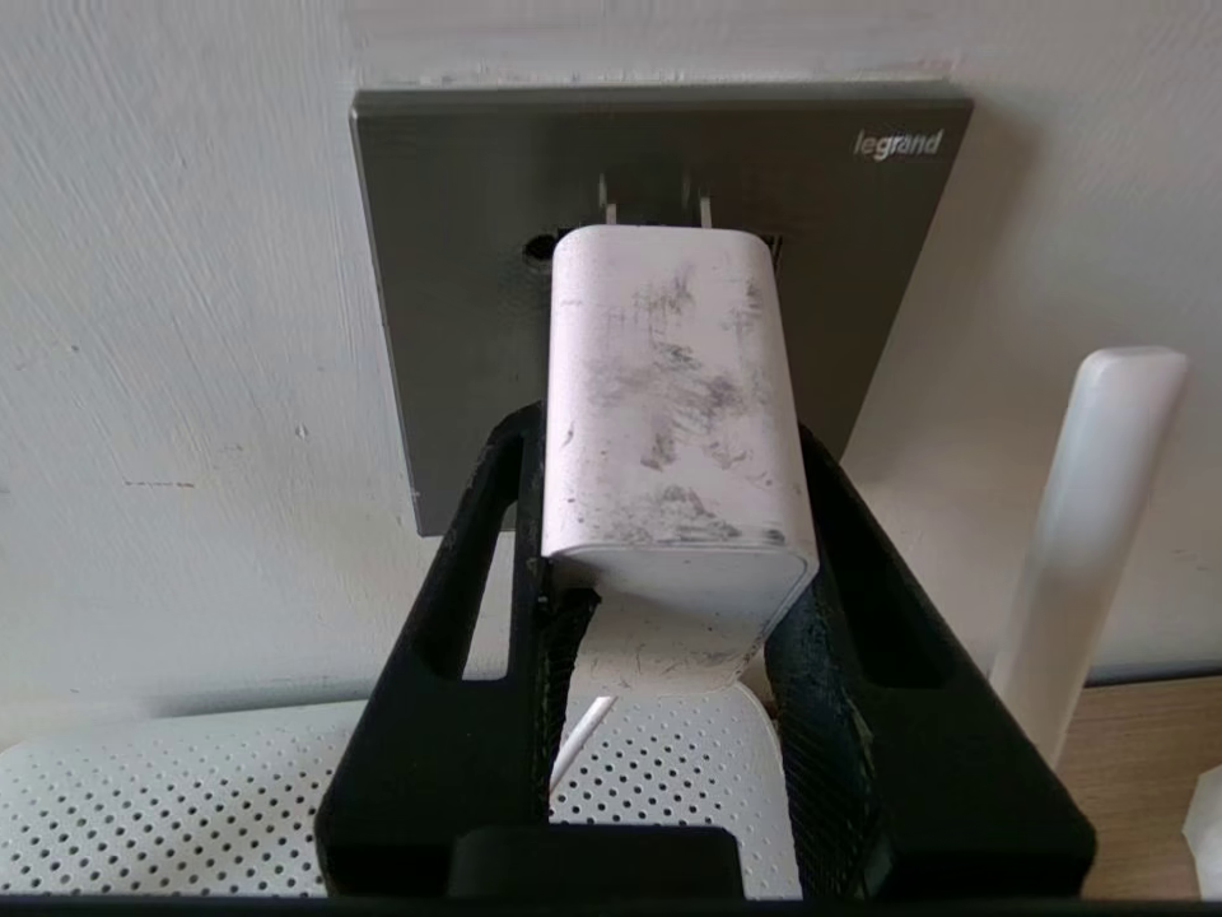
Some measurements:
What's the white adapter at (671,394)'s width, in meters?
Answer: 0.030 meters
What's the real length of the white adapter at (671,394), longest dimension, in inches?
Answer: 2.0 inches
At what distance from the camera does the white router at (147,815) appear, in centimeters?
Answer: 20.3 centimeters
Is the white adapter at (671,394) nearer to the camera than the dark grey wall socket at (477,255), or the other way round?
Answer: The white adapter
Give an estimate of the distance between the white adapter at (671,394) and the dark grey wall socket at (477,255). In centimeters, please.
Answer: 4.5 centimeters
